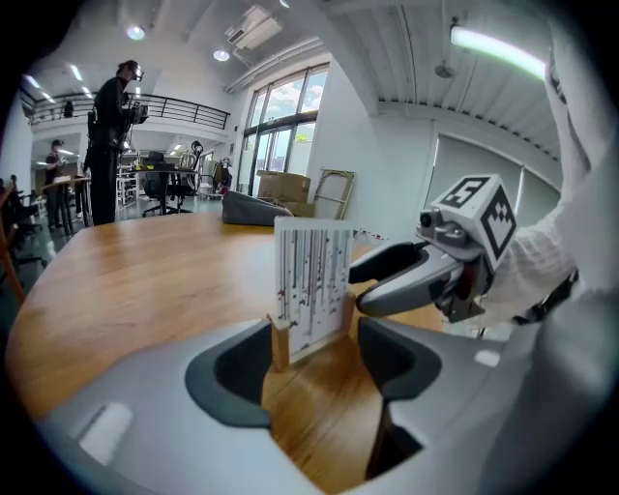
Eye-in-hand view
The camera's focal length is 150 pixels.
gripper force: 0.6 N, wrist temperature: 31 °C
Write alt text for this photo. A fisheye view of grippers working at a wooden table in a bright, high-ceilinged room with people in the background.
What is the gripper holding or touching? a patterned card in a wooden holder
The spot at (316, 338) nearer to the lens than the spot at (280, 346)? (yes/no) No.
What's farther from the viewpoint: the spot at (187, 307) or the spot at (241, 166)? The spot at (241, 166).
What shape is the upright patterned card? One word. Rectangular
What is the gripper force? The gripper force is 0.6 N.
